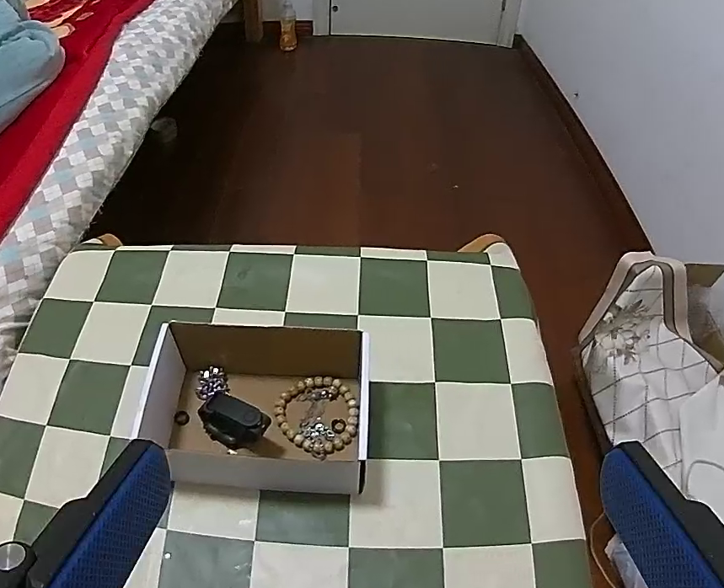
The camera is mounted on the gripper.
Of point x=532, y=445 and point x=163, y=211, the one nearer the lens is point x=532, y=445.
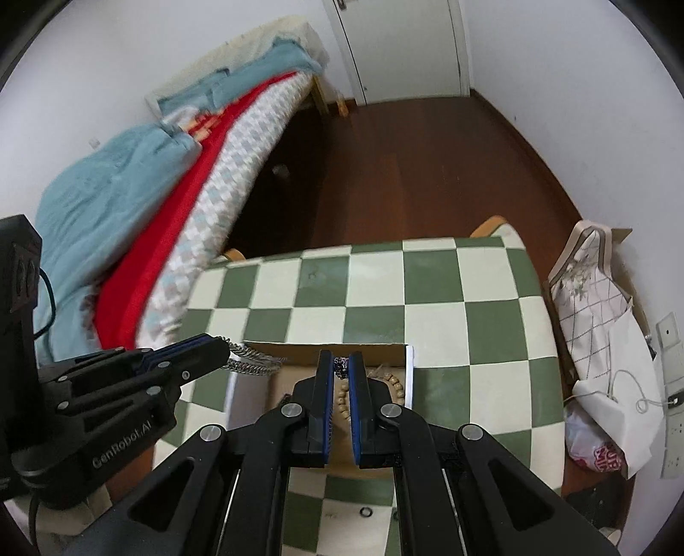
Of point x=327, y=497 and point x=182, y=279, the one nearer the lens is point x=327, y=497.
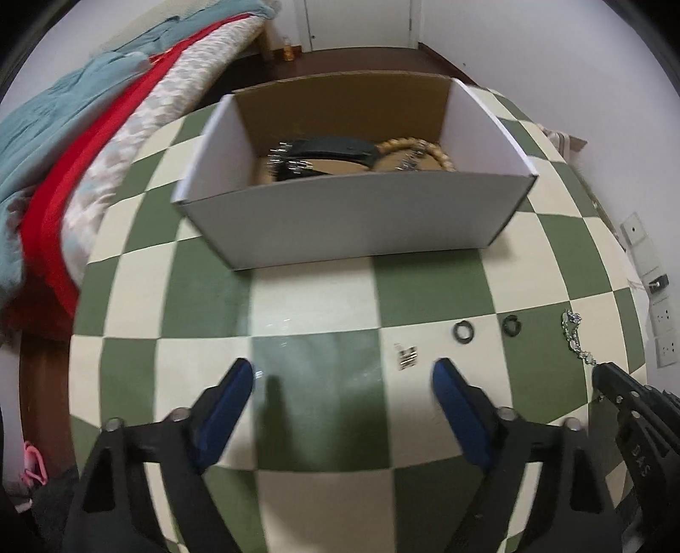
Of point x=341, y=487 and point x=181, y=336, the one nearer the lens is point x=341, y=487.
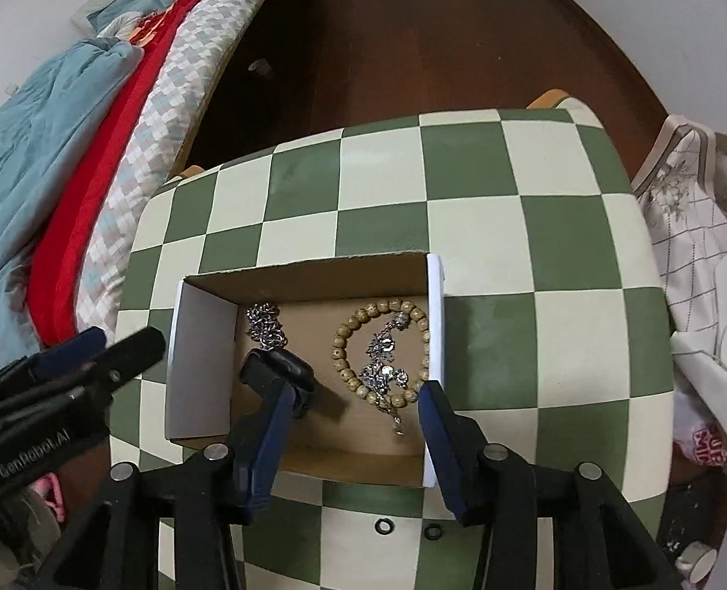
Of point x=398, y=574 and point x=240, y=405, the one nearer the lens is point x=398, y=574.
